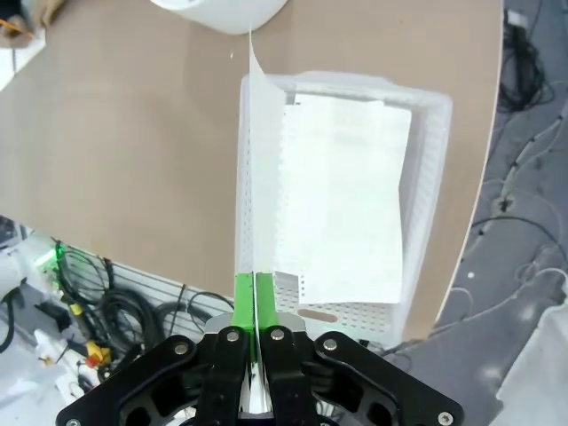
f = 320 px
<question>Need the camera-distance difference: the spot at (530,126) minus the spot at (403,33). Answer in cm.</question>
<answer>65.5 cm</answer>
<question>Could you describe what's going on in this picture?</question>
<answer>A gripper is pinching a thin white sheet upright above a table, beside more sheets lying in a basket. Another white container sits near the top edge, and cables are scattered around the floor and equipment beyond the table.</answer>
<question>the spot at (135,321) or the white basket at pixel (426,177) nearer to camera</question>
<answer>The white basket at pixel (426,177)</answer>
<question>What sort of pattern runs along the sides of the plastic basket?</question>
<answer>Rows of small holes</answer>
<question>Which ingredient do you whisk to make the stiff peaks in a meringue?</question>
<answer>Egg whites</answer>
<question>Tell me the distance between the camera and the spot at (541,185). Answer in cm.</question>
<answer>102.5 cm</answer>
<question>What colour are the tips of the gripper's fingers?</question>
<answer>Bright green</answer>
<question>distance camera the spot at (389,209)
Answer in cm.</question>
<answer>38.5 cm</answer>
